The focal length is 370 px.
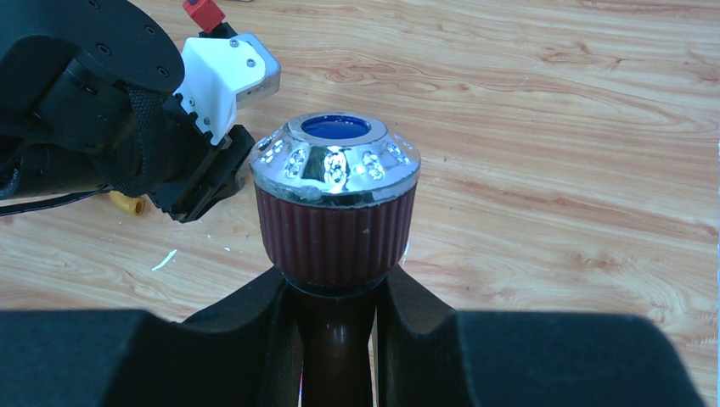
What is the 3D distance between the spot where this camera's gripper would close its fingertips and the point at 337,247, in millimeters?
71

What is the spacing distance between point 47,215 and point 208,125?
30.9 centimetres

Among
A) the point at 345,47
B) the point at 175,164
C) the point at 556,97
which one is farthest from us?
the point at 345,47

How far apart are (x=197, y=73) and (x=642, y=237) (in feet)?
1.391

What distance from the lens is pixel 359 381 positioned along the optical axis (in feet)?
0.324

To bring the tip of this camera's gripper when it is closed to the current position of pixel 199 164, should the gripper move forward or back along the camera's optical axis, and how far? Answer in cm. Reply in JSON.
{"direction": "forward", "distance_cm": 12.3}

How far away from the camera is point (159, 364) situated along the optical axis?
0.125ft

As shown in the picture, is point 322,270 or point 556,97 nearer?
point 322,270

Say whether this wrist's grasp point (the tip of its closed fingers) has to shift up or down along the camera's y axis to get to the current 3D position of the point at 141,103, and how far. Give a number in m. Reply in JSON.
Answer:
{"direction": "up", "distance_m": 0.066}

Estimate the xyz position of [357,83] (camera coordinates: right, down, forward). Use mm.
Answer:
(1, -137, 423)

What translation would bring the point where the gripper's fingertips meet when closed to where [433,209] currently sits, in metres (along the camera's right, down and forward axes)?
(0.086, -0.010, 0.233)

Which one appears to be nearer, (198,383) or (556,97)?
(198,383)

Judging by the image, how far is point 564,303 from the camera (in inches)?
13.78

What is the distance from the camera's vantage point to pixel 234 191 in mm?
383

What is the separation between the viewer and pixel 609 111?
15.28 inches

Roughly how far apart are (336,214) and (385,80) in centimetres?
37.7

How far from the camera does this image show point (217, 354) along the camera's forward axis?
48 mm

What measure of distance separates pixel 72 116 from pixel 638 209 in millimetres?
461

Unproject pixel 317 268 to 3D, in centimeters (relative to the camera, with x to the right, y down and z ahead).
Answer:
(-0.9, 1.5, 8.2)

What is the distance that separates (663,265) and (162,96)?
44.3cm

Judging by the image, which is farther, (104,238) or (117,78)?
(104,238)

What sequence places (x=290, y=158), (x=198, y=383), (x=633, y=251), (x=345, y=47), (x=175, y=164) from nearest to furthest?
(x=198, y=383), (x=290, y=158), (x=175, y=164), (x=633, y=251), (x=345, y=47)

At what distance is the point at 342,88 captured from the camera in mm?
424

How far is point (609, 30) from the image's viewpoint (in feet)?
1.341

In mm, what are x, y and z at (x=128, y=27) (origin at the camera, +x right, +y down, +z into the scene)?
(-110, -84, 175)

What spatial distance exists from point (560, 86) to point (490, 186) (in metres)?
0.141

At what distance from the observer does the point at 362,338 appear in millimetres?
98
